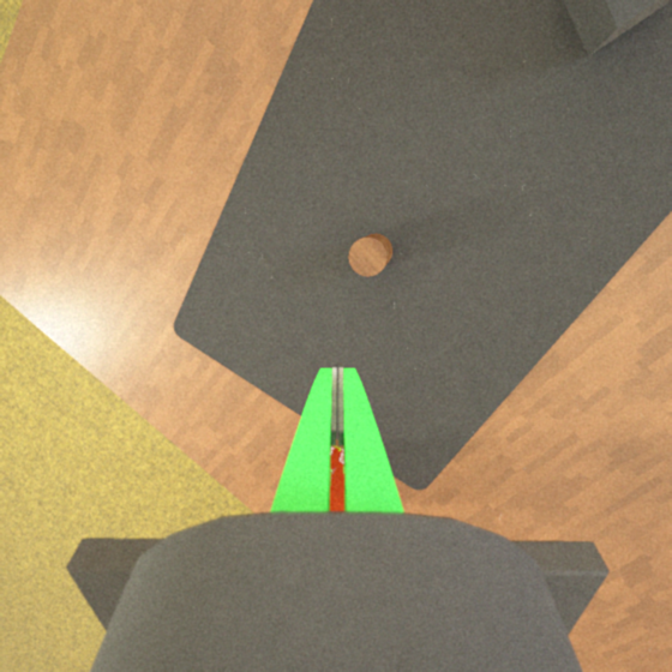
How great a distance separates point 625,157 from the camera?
281 millimetres

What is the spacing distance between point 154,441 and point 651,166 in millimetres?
1374

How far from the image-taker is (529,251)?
0.312 metres

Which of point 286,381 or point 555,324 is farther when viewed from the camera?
point 286,381

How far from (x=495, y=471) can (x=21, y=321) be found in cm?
145.9

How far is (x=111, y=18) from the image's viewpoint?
33.2 cm

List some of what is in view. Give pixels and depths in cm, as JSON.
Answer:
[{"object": "cylinder", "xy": [370, 255], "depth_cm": 29.7}]

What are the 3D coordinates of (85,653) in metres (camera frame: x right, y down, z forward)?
(-1.072, 1.360, 1.748)

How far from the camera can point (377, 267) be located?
0.980ft

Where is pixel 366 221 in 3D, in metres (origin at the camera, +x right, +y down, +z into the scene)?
(0.025, -0.093, 0.332)

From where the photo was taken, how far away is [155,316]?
407 millimetres

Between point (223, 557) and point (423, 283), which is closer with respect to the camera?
point (223, 557)

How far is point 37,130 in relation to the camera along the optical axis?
376 mm

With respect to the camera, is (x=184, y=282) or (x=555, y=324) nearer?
(x=555, y=324)

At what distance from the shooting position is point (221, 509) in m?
1.327

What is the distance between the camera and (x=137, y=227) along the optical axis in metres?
0.383

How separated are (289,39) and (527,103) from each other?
181mm

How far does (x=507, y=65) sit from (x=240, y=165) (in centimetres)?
21.2
